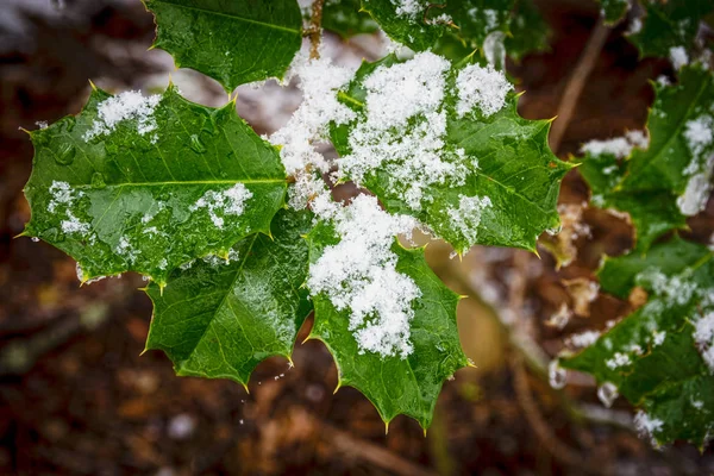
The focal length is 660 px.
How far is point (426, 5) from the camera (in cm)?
15.4
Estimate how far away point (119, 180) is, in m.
0.142
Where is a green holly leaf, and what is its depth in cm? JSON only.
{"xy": [150, 182], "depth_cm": 14.3}
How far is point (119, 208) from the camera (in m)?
0.141
